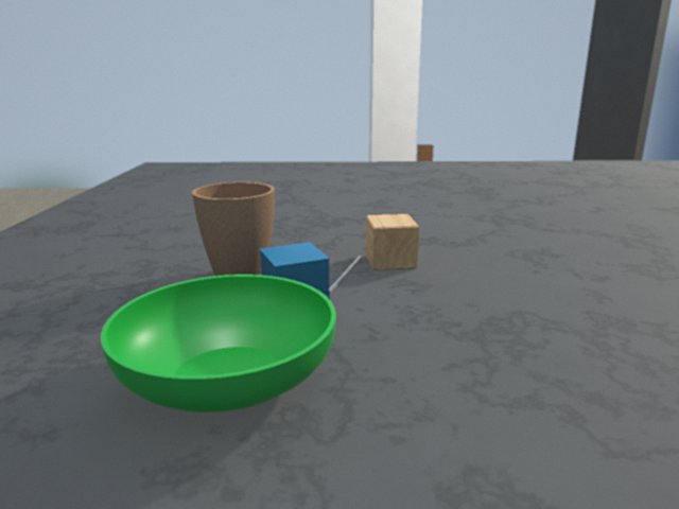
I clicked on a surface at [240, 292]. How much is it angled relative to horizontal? 75 degrees
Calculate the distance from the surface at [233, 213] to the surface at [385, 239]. 12.4 centimeters
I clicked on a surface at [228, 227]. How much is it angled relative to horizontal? 83 degrees
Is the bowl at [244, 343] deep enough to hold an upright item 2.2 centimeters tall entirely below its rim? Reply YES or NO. YES
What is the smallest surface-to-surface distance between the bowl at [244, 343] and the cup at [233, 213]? 6.3 centimeters
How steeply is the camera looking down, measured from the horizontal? 19 degrees
